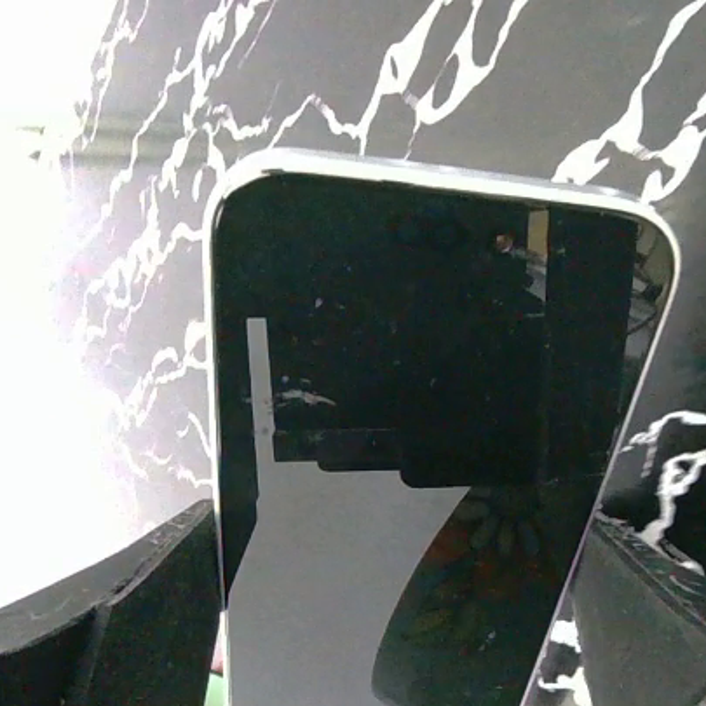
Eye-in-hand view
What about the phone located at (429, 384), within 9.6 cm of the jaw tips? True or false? true
